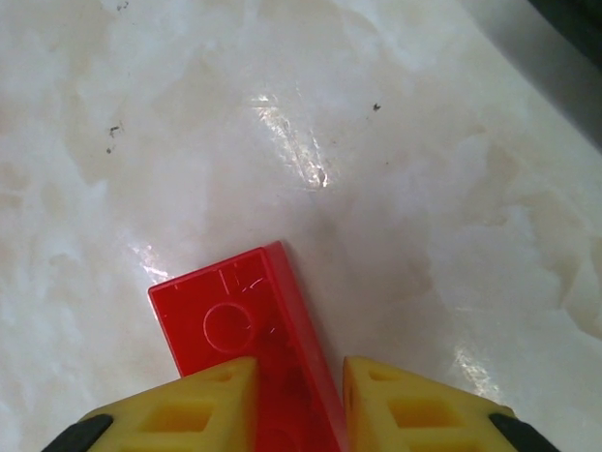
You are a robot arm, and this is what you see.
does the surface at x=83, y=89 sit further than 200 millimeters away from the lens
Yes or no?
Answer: no
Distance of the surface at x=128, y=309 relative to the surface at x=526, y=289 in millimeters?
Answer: 118 millimeters
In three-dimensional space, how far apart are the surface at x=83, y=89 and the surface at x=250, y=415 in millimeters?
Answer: 108 millimeters
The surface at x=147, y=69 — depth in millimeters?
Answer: 115 millimeters
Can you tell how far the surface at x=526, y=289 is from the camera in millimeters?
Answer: 102 millimeters
